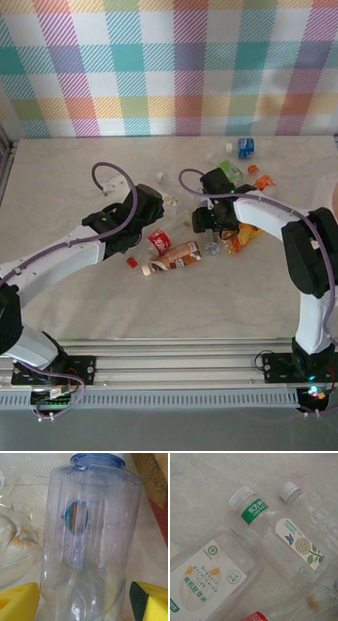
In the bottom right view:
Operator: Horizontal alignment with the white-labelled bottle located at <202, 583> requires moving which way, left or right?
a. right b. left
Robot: b
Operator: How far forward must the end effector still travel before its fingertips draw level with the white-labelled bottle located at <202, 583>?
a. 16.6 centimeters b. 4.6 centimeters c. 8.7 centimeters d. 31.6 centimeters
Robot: c
